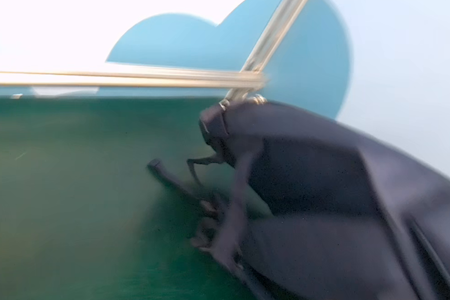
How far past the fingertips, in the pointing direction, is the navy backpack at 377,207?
~0.125 m
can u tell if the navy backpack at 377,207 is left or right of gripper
right
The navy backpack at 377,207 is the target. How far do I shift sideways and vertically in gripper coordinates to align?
right 0.150 m, down 0.075 m
